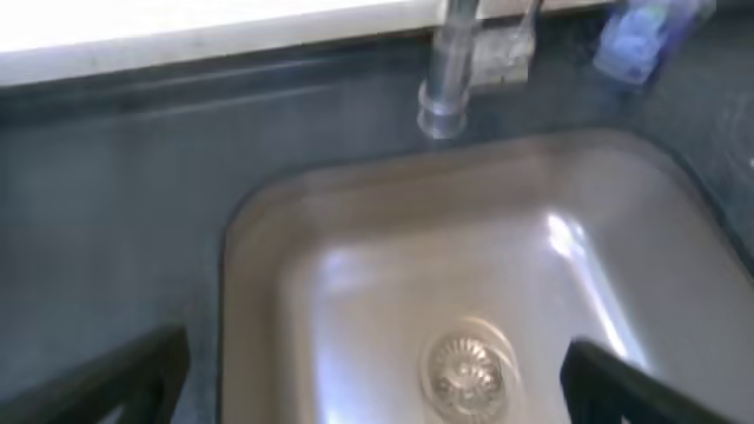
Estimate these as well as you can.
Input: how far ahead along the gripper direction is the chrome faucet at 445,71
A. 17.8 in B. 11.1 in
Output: B.
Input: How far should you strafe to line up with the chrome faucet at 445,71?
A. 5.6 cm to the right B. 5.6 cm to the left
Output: A.
